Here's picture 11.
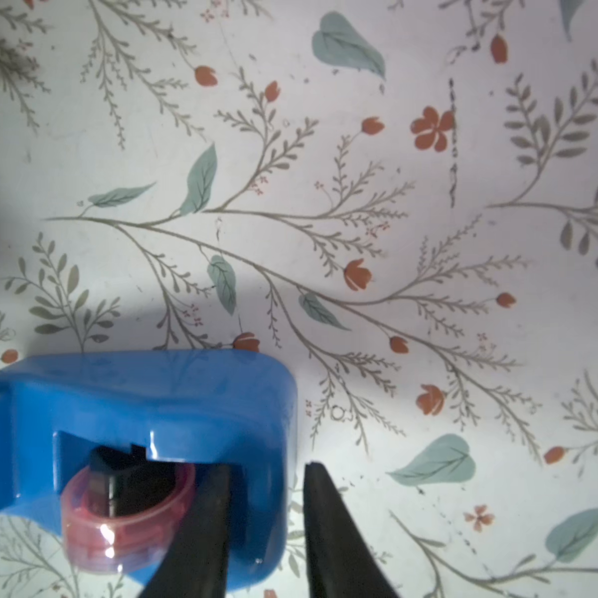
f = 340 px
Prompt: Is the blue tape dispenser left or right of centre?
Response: Left.

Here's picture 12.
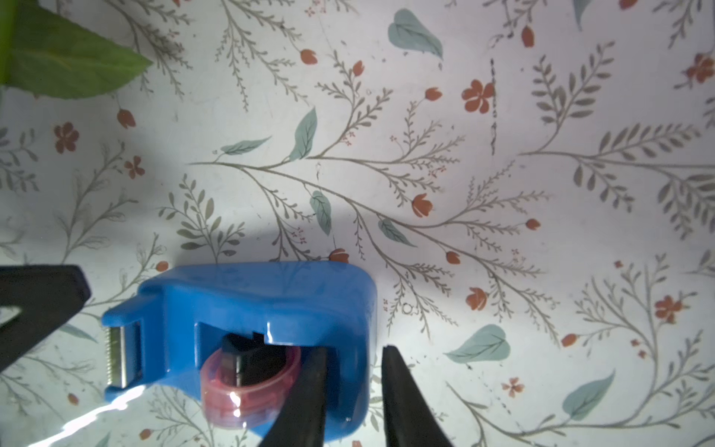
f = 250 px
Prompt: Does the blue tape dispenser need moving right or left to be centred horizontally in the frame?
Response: Right.

